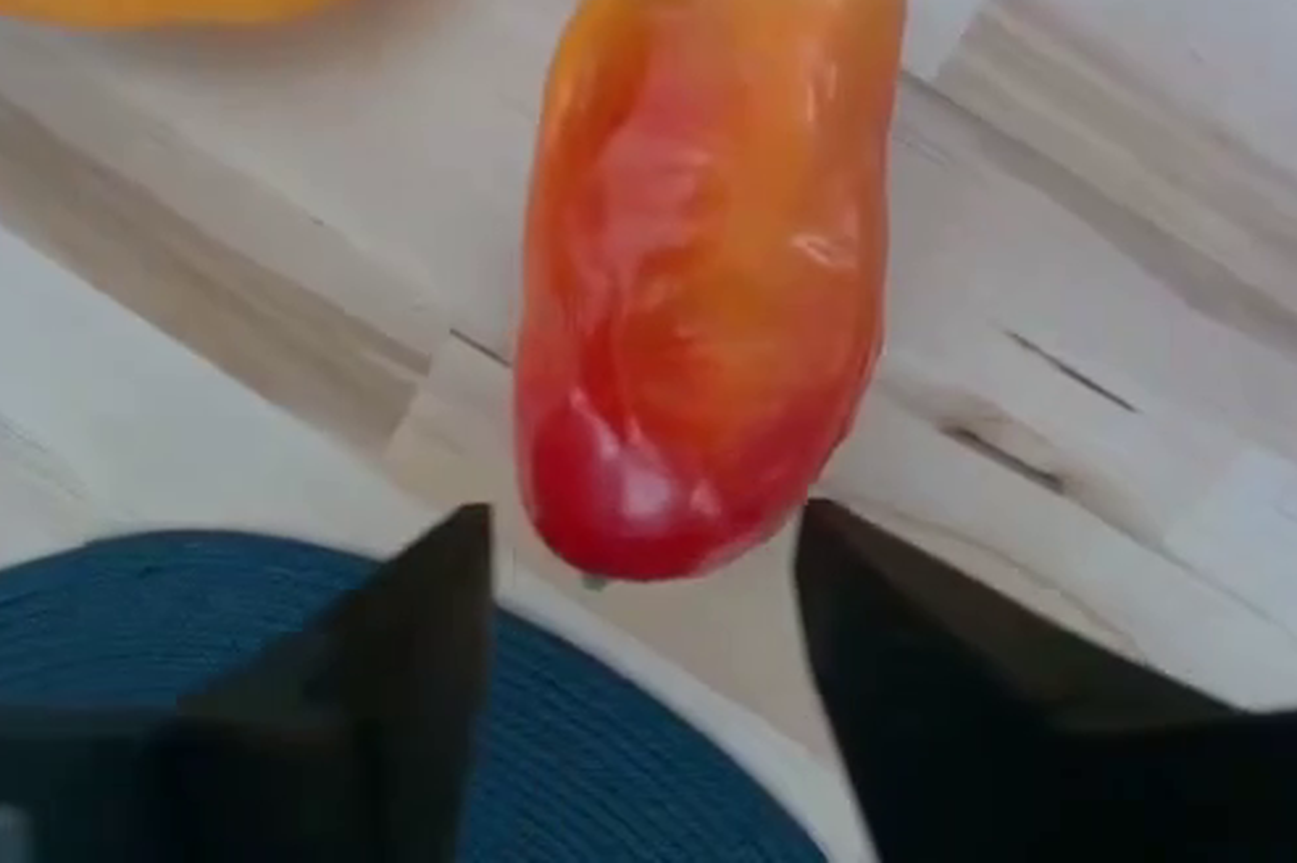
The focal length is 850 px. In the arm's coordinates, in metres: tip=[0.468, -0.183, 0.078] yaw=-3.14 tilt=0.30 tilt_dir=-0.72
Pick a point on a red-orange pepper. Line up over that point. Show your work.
Red-orange pepper: at (701, 232)
Where the gripper would land: (651, 539)
Offset right in the picture ≈ 0.005 m
Offset up in the picture ≈ 0.038 m
Picture right, in the arm's axes = (cos(yaw), sin(yaw)) = (cos(-3.14), sin(-3.14)) = (-1.000, -0.002)
Picture up, in the arm's axes = (-sin(yaw), cos(yaw)) = (0.002, -1.000)
Move = offset right × picture right + offset up × picture up = 0.005 × (-1.000, -0.002) + 0.038 × (0.002, -1.000) = (-0.005, -0.038) m
New position = tip + move = (0.468, -0.183) + (-0.005, -0.038) = (0.463, -0.221) m
Length of the move = √((-0.005)² + (-0.038)²) = 0.038 m
Lined up before moving (within 0.02 m)? 0.038 ≥ 0.02, so no
